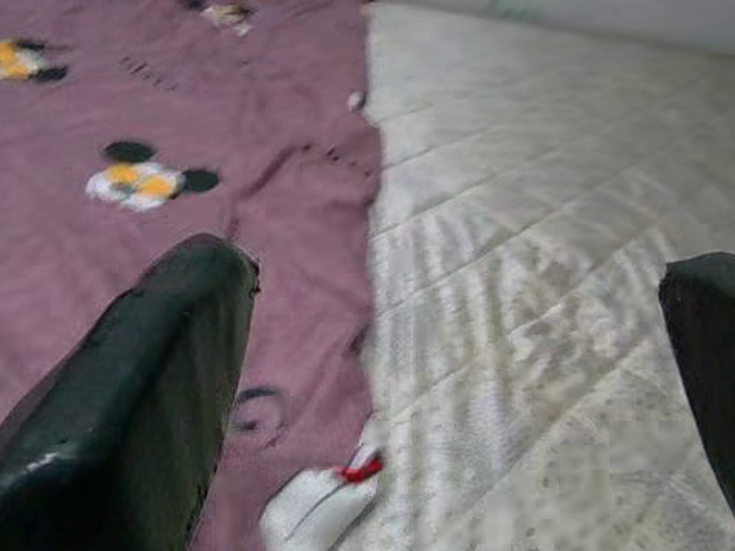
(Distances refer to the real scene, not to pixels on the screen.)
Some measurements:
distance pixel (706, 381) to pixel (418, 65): 107.3 cm.
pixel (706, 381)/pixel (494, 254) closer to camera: Pixel (706, 381).
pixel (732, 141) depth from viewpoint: 103.9 cm.
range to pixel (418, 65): 108.7 cm.
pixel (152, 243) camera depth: 62.8 cm.
